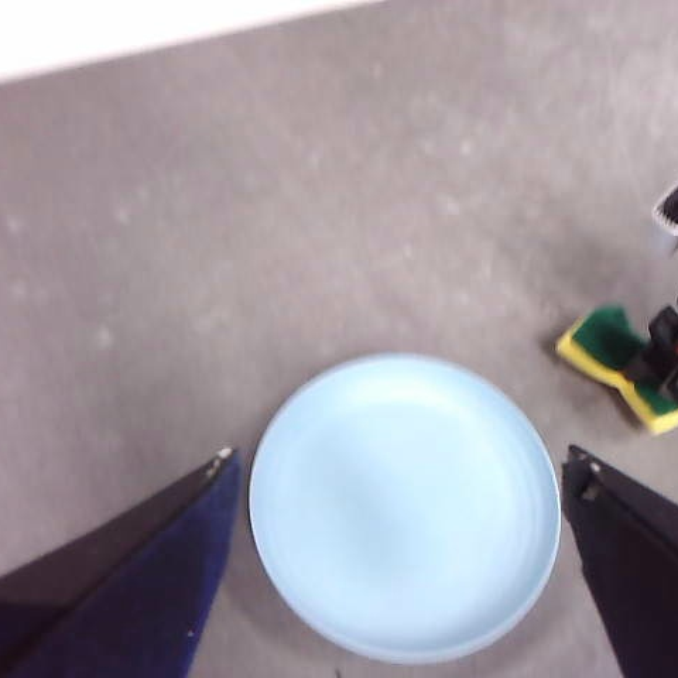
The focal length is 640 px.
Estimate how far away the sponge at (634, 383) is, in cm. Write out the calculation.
True size ~ 10.5 cm
Opposite edges: (580, 320), (672, 427)
Size in the image = sqrt((672 - 580)**2 + (427 - 320)**2) = 141 px
Depth = focal length * true size / size in the image = 640 * 10.5 / 141 = 47.7 cm
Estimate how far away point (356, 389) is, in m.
0.47
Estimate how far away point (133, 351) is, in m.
0.48
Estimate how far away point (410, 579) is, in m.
0.41
